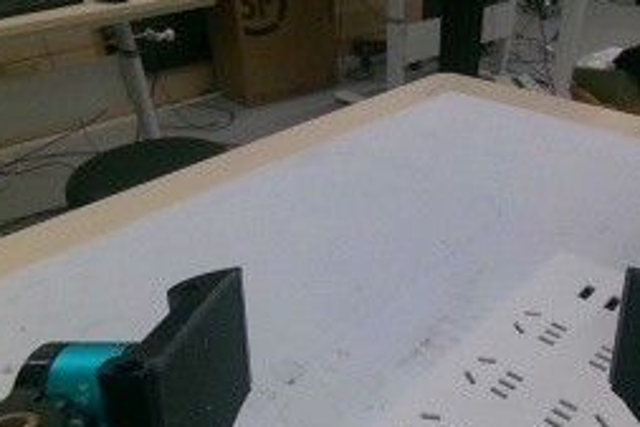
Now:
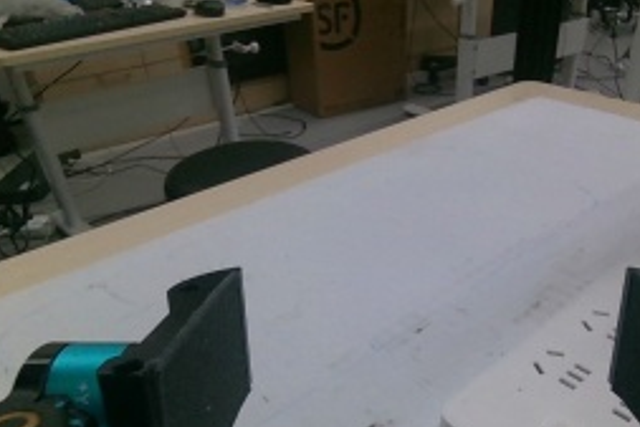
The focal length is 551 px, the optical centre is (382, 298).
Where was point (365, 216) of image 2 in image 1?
[248, 238]
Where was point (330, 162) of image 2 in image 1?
[220, 173]
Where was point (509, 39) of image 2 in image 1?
[434, 24]
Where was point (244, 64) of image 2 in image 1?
[161, 52]
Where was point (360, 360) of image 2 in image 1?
hidden
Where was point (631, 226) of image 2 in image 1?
[535, 239]
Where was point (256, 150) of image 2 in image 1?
[168, 148]
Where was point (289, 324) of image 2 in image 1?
hidden
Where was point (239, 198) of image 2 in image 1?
[108, 220]
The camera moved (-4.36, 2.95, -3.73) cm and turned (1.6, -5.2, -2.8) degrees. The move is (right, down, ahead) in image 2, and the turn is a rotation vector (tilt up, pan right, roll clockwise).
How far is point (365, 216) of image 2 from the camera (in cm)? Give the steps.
Same point in image 1: (248, 238)
Lens distortion: small
Corrected for the turn = (248, 238) rotated by (-1.6, 5.2, 2.8) degrees = (303, 249)
Shift in x = 303 − 365 = -62 px
Pixels from centre = 303 − 382 = -79 px
Depth = (focal length × move right − pixels from centre × move ahead) ÷ shift = (551 × (-4.36) − (-79) × (-3.73)) ÷ (-62) = (-2402.36 − 294.67) ÷ (-62) = -2697.03 ÷ (-62) = 43.5 cm
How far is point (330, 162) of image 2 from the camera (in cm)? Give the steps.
Same point in image 1: (220, 173)
Lens distortion: small
Corrected for the turn = (220, 173) rotated by (-1.6, 5.2, 2.8) degrees = (280, 185)
Shift in x = 280 − 330 = -50 px
Pixels from centre = 280 − 382 = -102 px
Depth = (focal length × move right − pixels from centre × move ahead) ÷ shift = (551 × (-4.36) − (-102) × (-3.73)) ÷ (-50) = (-2402.36 − 380.46) ÷ (-50) = -2782.82 ÷ (-50) = 55.7 cm
